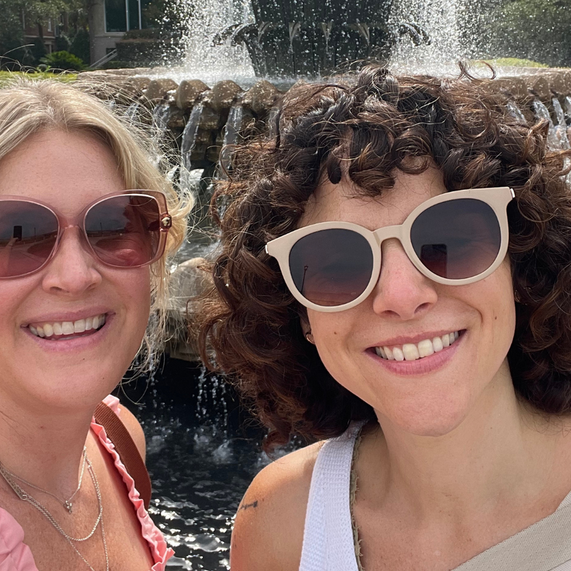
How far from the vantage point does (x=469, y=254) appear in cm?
148

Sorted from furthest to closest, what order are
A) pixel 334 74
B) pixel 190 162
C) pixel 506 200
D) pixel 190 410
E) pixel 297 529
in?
pixel 190 162
pixel 190 410
pixel 334 74
pixel 297 529
pixel 506 200

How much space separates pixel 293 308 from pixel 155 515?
2784 millimetres

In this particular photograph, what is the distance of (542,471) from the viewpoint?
161 centimetres

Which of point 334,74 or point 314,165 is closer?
point 314,165

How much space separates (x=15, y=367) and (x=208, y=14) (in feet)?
46.5

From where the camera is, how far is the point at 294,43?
27.5 ft

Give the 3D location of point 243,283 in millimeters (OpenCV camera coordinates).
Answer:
(-99, -5, 1802)

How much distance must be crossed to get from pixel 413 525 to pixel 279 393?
46cm

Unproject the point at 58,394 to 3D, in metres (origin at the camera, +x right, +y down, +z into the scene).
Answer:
(-0.48, 0.23, 1.64)

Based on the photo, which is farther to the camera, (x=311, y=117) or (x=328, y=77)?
(x=328, y=77)

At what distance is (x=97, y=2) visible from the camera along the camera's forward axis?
1636 inches

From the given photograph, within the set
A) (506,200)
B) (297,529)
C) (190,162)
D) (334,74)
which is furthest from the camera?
(190,162)

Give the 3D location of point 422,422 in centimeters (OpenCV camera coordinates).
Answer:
(27, 27, 153)

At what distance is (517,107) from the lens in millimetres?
2043

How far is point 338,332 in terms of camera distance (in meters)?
1.57

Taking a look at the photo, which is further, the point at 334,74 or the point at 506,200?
the point at 334,74

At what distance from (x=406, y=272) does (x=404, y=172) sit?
21cm

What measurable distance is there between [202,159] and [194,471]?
353 cm

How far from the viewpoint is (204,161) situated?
289 inches

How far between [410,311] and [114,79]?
1838 millimetres

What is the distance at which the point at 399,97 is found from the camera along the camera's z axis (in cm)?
159

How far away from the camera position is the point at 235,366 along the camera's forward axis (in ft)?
6.48
